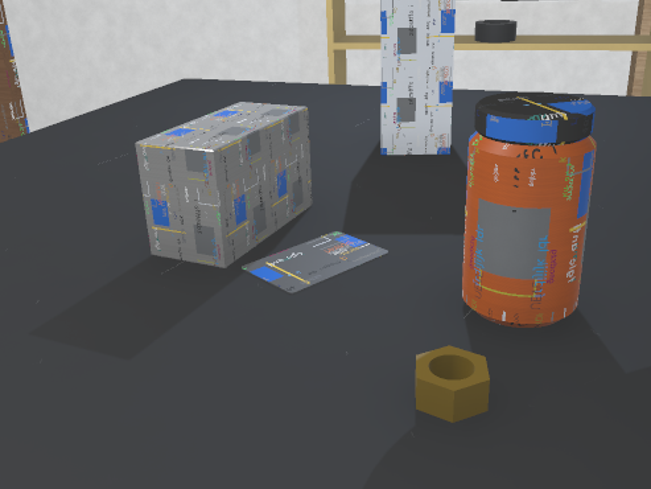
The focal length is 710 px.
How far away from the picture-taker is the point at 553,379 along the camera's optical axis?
0.337 metres

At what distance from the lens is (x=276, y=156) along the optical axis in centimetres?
50.5

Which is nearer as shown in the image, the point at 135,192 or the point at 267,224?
the point at 267,224

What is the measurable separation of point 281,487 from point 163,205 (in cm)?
24.2

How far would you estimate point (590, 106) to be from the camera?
0.348 m

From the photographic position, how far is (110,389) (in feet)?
1.130

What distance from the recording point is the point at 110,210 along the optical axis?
0.574 metres

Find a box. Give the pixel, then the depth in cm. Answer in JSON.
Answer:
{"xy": [225, 181], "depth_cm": 45.0}

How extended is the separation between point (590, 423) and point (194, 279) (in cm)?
25.3

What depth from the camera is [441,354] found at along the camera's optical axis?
1.082 ft

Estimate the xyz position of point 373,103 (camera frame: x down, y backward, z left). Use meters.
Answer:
(-0.180, -0.905, -0.061)

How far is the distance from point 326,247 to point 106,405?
20.0cm

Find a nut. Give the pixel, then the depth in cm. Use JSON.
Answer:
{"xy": [446, 393], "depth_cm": 30.6}

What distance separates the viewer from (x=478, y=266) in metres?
0.378

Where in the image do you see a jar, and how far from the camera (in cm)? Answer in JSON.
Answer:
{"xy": [527, 206], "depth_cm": 34.9}

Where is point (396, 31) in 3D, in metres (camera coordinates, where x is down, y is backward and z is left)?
(-0.194, -0.644, -0.065)

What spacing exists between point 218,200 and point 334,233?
0.330 ft

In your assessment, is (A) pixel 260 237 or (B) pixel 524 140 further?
(A) pixel 260 237

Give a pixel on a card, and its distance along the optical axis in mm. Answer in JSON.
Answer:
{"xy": [313, 262], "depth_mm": 468}

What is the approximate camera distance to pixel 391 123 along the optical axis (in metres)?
0.679

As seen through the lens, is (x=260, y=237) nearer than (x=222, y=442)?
No
